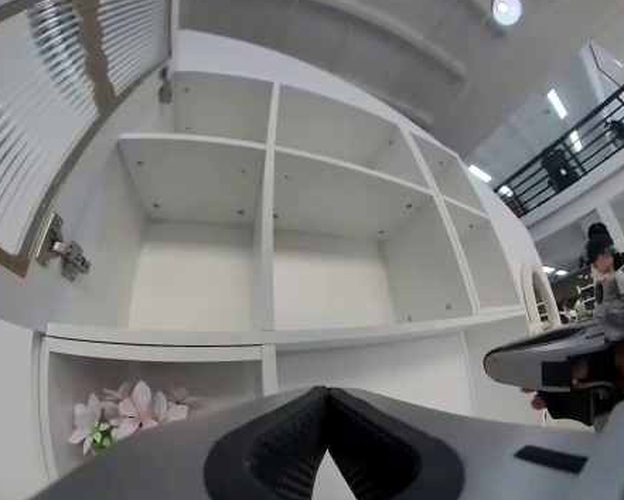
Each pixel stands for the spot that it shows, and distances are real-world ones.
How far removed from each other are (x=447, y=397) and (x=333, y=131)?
35.69 inches

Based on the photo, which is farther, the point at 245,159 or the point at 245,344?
the point at 245,159

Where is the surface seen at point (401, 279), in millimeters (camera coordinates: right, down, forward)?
(250, 79, 565)

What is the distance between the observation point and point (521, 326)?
1.406 feet

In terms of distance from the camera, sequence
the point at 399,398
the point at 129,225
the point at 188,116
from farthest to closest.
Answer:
the point at 188,116 → the point at 399,398 → the point at 129,225

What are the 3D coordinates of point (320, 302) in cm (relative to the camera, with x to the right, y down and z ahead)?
(2.1, 12.9, 51.5)

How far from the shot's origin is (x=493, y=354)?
0.14 m

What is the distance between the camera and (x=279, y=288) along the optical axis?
0.50 metres

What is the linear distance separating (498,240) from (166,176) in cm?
87.6

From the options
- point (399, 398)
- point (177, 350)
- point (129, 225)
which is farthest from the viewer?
point (399, 398)

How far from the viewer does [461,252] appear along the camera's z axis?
1.361ft

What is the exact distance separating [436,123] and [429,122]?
0.22 m

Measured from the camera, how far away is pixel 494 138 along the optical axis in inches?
144.50

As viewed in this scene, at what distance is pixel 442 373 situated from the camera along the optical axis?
1.678ft

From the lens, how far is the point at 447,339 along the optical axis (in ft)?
1.90

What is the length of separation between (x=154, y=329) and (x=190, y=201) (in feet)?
0.93

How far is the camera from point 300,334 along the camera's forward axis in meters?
0.23

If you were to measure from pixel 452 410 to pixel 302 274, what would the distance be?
619 mm

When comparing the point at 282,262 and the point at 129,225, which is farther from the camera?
the point at 282,262

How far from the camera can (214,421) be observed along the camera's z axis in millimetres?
58

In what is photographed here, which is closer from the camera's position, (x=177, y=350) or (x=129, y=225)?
(x=177, y=350)

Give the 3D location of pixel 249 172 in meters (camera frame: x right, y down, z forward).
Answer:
(-0.119, -0.151, 0.402)

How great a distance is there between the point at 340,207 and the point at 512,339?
0.63m
